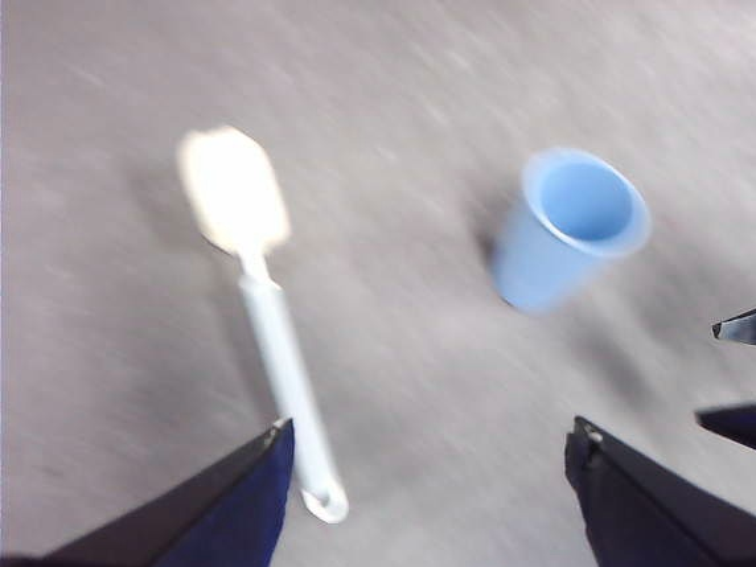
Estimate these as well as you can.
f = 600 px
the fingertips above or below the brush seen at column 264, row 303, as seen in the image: below
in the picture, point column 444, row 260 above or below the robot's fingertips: above
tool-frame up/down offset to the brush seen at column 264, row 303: down: 0.060 meters
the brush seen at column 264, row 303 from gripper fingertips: 0.294 meters
